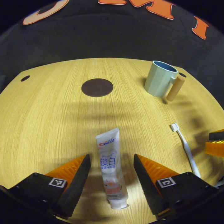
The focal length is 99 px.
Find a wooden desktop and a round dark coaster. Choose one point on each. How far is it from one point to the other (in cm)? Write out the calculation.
Wooden desktop: pixel (43, 118), depth ~ 20.0 cm
Round dark coaster: pixel (97, 87), depth ~ 28.4 cm
Gap in the image plane ~ 15.8 cm
Depth gap = 28.4 - 20.0 = 8.4 cm
Total distance = sqrt(gap in the image plane**2 + depth gap**2) = sqrt(15.8**2 + 8.4**2) = 17.9 cm
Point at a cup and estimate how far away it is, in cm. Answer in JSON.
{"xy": [160, 78], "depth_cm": 23.3}
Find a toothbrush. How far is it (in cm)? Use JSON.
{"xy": [184, 147], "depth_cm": 17.6}
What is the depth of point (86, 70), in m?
0.356
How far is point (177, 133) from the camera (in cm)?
20.5
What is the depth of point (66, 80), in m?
0.304
